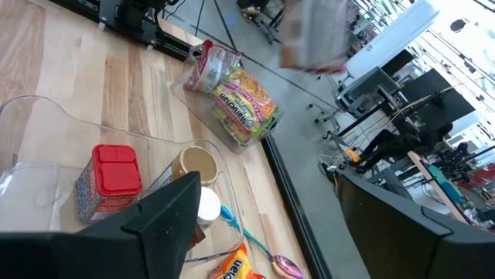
Query: Tell me how to nudge the arm so it's aiming right at the ramen packet at column 229, row 267. Roughly is fine. Spell it out.
Result: four centimetres to the left; twenty-five centimetres down
Query: Given the gripper's current pointing direction, how far ahead of the fingertips is the ramen packet at column 229, row 267? Roughly is fine. Spell it out.
Result: eighteen centimetres
